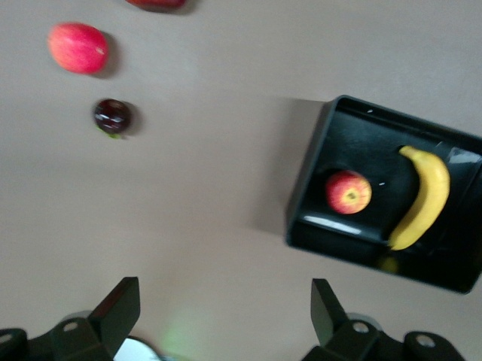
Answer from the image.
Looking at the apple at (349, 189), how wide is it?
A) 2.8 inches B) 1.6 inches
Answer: A) 2.8 inches
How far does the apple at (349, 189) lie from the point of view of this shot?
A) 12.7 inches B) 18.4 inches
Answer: B) 18.4 inches
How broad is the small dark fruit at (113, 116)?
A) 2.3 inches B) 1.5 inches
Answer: A) 2.3 inches
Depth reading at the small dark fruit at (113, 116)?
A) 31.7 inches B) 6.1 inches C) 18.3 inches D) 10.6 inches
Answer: C) 18.3 inches
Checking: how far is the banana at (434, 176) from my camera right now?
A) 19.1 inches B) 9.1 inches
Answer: A) 19.1 inches
